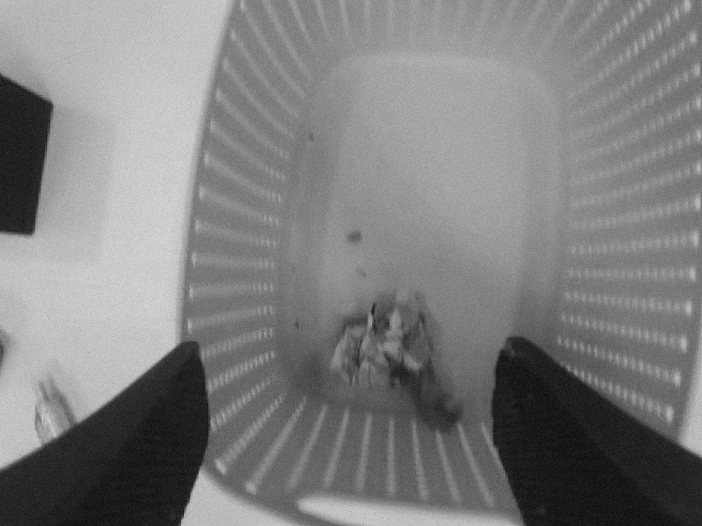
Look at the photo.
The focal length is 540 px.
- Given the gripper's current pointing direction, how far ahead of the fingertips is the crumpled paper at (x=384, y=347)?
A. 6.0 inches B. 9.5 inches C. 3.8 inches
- C
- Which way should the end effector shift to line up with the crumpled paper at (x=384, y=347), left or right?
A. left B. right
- B
